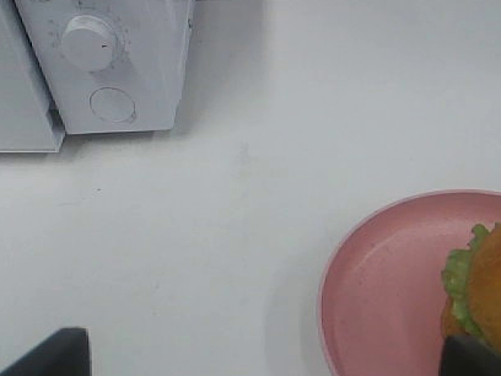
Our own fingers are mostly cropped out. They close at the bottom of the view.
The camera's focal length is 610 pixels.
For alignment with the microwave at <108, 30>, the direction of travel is left.
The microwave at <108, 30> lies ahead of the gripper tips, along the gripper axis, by 35.6 cm.
